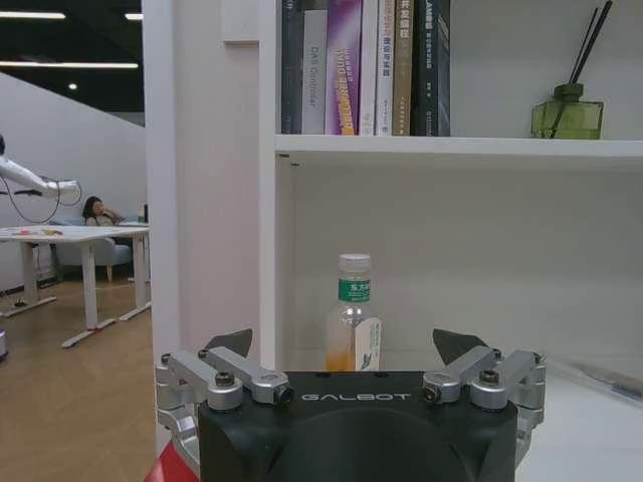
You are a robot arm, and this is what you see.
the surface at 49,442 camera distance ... 1574 mm.
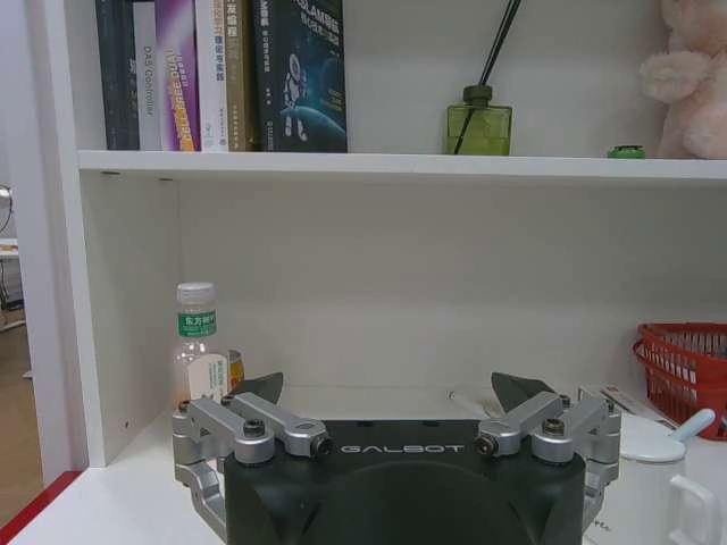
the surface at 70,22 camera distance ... 414 mm.
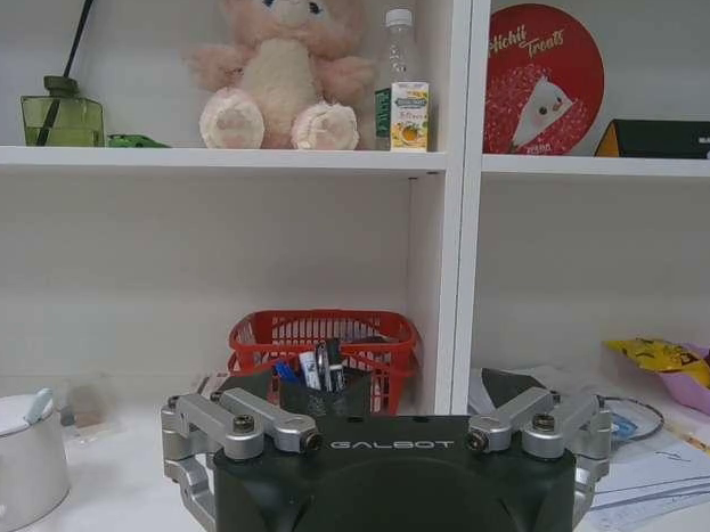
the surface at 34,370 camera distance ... 709 mm.
